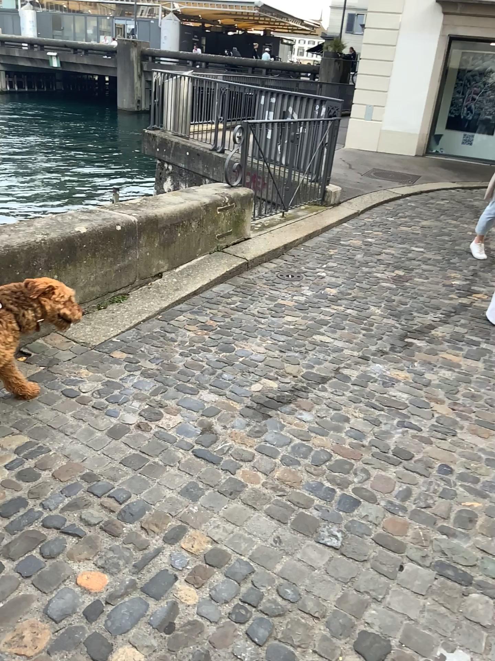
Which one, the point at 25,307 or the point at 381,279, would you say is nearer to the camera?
the point at 25,307

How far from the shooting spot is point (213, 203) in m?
4.82

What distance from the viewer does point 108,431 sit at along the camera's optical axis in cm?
253

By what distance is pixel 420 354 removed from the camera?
3.42m

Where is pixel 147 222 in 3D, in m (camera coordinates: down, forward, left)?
(-0.74, 4.01, 0.73)

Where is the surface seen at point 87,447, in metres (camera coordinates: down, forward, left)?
(0.54, 2.41, 0.70)

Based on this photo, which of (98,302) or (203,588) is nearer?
(203,588)

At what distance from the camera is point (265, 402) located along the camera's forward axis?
2.81 metres

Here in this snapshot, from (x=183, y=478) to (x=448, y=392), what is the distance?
1568 millimetres

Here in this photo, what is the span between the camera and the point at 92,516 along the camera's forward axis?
2006 millimetres

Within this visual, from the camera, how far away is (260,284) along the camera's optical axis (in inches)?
174

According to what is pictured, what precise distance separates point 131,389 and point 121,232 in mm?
1377

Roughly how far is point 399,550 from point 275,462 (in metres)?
0.63

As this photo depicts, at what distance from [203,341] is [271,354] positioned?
44 centimetres

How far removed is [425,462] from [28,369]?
6.84 feet

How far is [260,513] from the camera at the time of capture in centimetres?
209

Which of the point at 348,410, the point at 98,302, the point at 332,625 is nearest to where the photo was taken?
the point at 332,625

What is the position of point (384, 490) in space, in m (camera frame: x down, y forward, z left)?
(0.68, 2.23, -0.56)

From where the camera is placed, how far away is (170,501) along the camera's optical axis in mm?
2123

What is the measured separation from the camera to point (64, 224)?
11.4 ft

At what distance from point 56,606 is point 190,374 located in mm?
1529

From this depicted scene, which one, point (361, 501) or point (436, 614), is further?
point (361, 501)

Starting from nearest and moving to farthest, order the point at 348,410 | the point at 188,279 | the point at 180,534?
the point at 180,534 < the point at 348,410 < the point at 188,279
